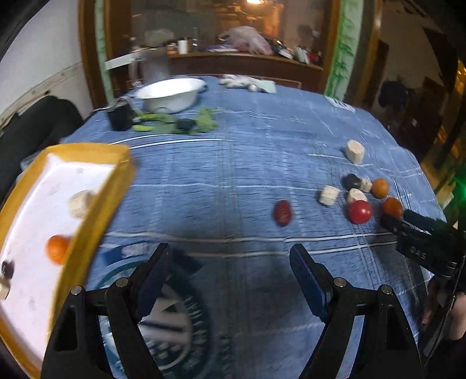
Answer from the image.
The real width of the dark round fruit at pixel column 282, row 209 is roughly 1.9 cm.
The longest visible dimension of the dark round fruit at pixel column 282, row 209 is 2.7 cm.
As far as I can tell, the dark round fruit at pixel column 282, row 209 is 17.6 cm from the camera.
